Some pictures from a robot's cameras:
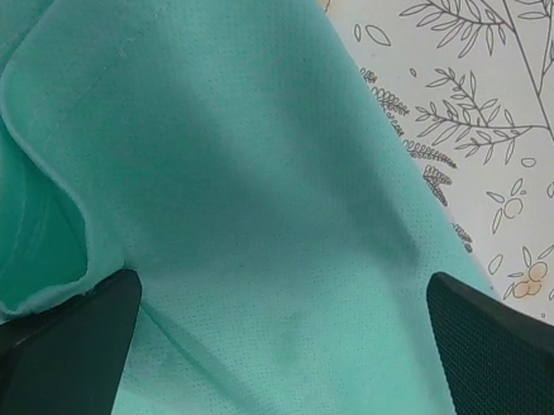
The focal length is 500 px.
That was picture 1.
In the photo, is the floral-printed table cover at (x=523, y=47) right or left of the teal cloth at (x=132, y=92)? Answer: right
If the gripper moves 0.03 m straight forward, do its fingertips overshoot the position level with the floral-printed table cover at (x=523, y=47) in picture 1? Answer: no
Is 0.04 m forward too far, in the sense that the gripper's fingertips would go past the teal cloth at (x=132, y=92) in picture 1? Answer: yes
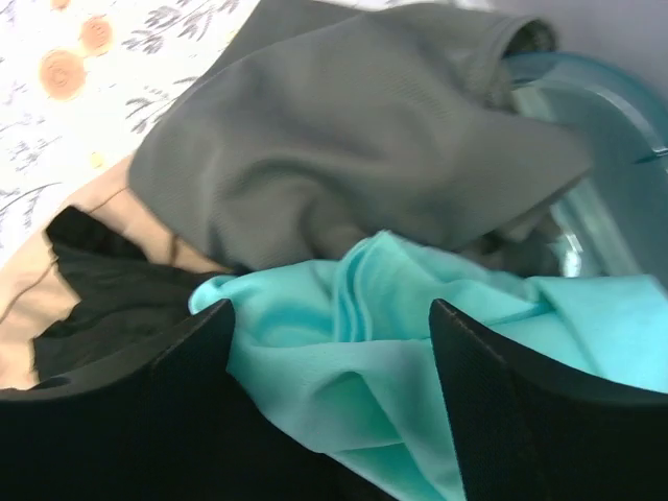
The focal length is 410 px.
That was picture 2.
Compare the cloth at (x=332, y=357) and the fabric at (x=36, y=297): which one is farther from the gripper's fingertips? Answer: fabric
